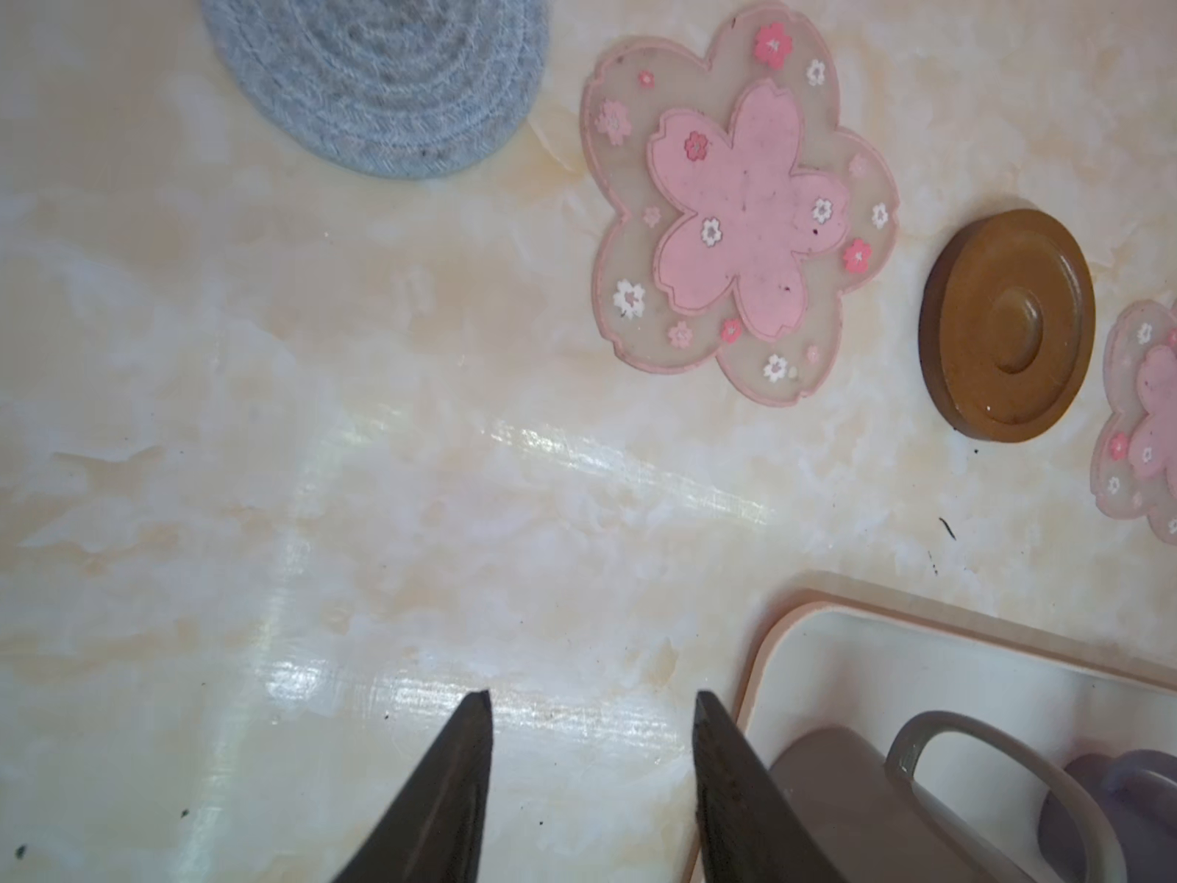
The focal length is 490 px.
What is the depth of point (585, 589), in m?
0.207
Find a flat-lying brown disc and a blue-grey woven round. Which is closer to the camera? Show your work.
Flat-lying brown disc: at (1006, 310), depth ≈ 25.3 cm
Blue-grey woven round: at (398, 87), depth ≈ 16.6 cm
Comparison: 16.6 < 25.3
Closer: blue-grey woven round
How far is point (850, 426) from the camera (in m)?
0.238
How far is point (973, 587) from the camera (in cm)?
27.1
